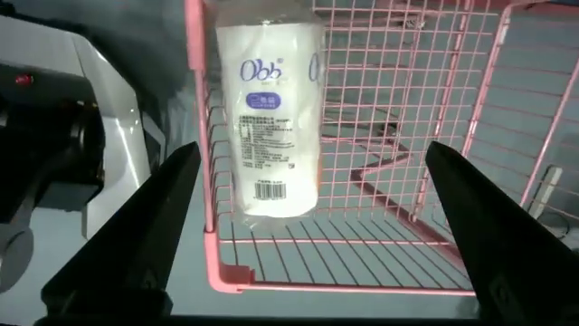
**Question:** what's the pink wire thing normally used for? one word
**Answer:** Storage

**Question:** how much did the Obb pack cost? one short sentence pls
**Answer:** Can't tell what it cost from the photo.

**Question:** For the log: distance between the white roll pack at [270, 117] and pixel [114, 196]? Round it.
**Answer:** 74cm

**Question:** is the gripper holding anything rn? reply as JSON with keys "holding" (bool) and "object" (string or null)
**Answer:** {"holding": false, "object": null}

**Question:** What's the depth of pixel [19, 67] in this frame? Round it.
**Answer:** 64cm

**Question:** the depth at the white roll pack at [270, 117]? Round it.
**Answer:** 23cm

